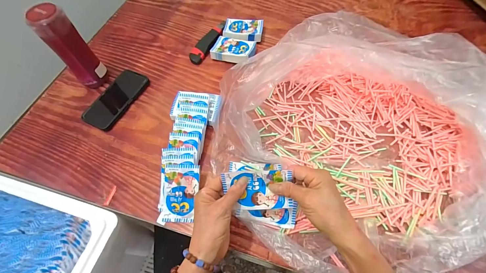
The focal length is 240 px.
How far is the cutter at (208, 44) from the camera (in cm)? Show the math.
Edges: (224, 20), (193, 63)
Real size parallel to the image plane ≈ 14.8 cm
Size in the image = √((224 - 193)² + (63 - 20)²) = 53 px
Distance from the camera = focal length × real size / size in the image = 240 × 14.8 / 53 = 67.0 cm
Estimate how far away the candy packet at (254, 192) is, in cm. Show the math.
Edges: (221, 184), (293, 180)
Real size parallel to the image plane ≈ 10.7 cm
Size in the image = √((293 - 221)² + (184 - 180)²) = 72 px
Distance from the camera = focal length × real size / size in the image = 240 × 10.7 / 72 = 35.7 cm
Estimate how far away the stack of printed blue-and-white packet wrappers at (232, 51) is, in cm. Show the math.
Edges: (212, 47), (254, 54)
Real size parallel to the image plane ≈ 11.3 cm
Size in the image = √((254 - 212)² + (54 - 47)²) = 43 px
Distance from the camera = focal length × real size / size in the image = 240 × 11.3 / 43 = 63.1 cm
